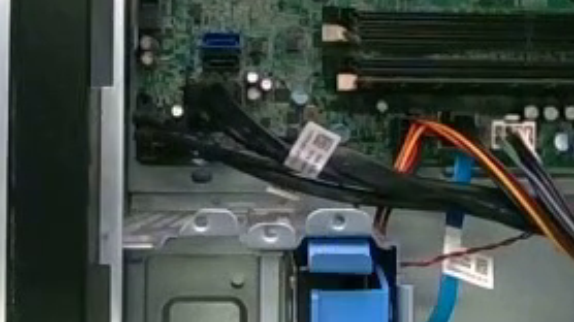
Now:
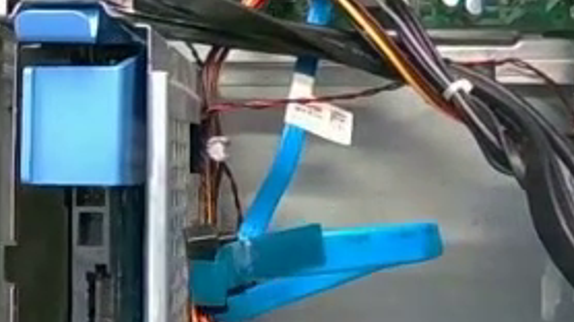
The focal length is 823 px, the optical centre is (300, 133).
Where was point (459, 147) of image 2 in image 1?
[558, 266]
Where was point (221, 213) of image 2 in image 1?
out of view
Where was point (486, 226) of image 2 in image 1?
out of view
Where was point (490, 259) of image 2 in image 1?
out of view
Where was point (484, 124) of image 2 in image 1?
out of view
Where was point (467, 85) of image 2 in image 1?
out of view
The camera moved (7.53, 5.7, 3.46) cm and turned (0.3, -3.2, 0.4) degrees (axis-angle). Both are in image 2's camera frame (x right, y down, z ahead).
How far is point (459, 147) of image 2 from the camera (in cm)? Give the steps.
Match in image 1: (558, 266)
Lens distortion: small
Without the rotation = (558, 266) rotated by (-0.3, 3.2, -0.4) degrees = (611, 271)
Parallax in x = 611 - 459 = 152 px
Pixels from centre = 611 - 300 = 311 px
Depth = (focal length × move right - pixels from centre × move ahead) / parallax = (823 × 7.53 - 311 × 3.46) / 152 = (6197.19 - 1076.06) / 152 = 5121.13 / 152 = 33.7 cm
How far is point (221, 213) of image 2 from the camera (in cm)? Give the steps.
Match in image 1: out of view, so can't triangulate
Depth by eye ≈ 29.0 cm
